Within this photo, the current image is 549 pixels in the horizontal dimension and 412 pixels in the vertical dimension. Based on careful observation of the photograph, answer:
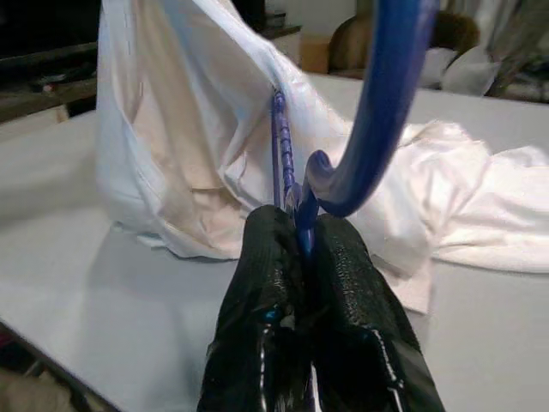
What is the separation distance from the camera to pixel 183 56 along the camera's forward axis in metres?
0.215

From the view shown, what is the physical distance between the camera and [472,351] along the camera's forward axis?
0.709ft

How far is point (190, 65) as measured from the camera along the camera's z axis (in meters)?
0.217

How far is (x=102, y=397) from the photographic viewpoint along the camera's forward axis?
0.201 metres

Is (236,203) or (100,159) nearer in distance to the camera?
(100,159)

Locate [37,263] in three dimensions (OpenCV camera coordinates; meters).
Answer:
(-0.202, 0.053, 0.288)

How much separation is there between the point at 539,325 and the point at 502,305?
0.023 m

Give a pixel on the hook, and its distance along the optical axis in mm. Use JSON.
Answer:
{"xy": [377, 103], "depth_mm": 46}

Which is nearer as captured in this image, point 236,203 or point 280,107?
point 280,107

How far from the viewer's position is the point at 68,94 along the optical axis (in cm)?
104.7

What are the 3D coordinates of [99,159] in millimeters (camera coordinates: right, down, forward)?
(-123, -30, 239)

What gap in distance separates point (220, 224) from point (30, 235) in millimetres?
186

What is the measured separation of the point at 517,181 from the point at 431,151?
8.4 cm

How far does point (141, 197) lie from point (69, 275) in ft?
0.321

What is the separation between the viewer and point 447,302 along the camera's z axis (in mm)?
246

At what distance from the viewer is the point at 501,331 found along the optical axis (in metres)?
0.227

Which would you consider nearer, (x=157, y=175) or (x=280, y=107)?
(x=280, y=107)

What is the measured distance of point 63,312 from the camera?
248 mm
